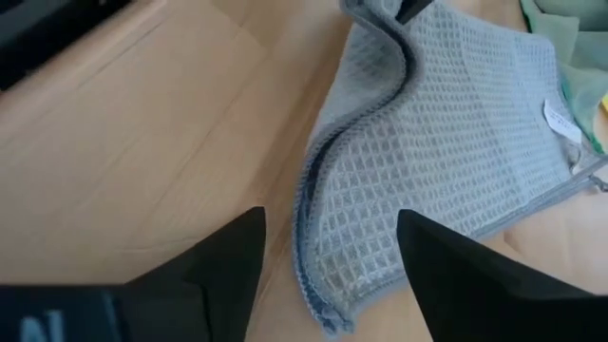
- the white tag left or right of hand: Right
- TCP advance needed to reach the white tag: 24.2 centimetres
